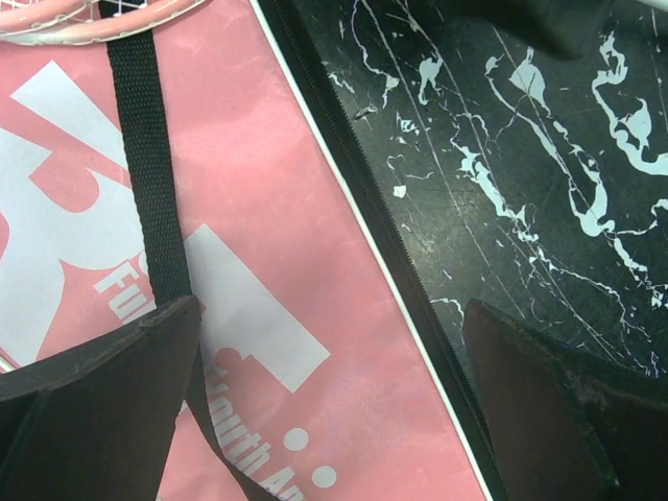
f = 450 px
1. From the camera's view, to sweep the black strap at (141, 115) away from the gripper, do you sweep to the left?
Yes.
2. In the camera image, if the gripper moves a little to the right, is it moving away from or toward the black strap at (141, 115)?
Away from.
